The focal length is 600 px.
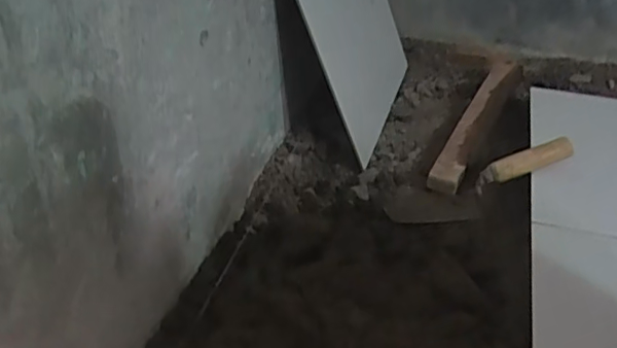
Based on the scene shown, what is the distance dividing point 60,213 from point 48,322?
8.9cm

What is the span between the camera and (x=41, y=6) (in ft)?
1.407

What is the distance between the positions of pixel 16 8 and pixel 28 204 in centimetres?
13.8

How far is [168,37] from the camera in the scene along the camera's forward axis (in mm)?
597

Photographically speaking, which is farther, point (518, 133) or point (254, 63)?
point (518, 133)

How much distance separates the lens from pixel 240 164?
84.5cm

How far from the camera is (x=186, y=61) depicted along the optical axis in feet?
2.095

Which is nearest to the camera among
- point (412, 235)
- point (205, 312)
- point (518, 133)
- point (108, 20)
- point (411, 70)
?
point (108, 20)

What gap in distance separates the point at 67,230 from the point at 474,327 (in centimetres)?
41.8

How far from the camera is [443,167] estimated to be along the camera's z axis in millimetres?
937

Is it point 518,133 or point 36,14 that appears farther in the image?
point 518,133

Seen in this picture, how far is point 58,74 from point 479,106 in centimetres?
80.0

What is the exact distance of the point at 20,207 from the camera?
0.431 m

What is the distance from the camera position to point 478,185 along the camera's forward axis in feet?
2.923

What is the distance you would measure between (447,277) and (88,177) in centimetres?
39.8

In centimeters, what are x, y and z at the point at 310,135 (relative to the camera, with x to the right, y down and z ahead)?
(0.3, -6.5, 101.6)

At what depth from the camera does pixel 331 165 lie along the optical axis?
0.998 metres

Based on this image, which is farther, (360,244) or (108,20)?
(360,244)

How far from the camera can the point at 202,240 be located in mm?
774

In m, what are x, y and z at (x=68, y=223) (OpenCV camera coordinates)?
(-0.194, 0.040, 0.488)

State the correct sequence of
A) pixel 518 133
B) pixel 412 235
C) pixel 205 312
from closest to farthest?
pixel 205 312
pixel 412 235
pixel 518 133

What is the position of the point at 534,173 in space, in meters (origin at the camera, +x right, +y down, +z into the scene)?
(0.330, -0.001, 0.884)

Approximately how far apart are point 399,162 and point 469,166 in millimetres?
119
